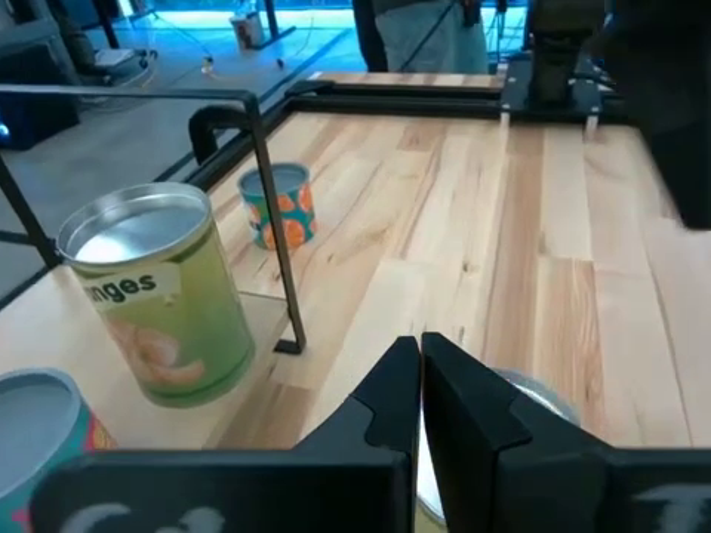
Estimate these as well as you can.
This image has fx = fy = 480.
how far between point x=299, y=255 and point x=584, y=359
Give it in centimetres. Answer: around 24.4 cm
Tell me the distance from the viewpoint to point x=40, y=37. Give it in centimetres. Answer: around 316.0 cm
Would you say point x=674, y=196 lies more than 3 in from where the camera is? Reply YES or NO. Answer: YES
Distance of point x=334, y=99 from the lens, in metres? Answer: around 0.708 m
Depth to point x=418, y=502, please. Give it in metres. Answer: around 0.245 m
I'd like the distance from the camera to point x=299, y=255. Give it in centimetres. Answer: around 43.0 cm
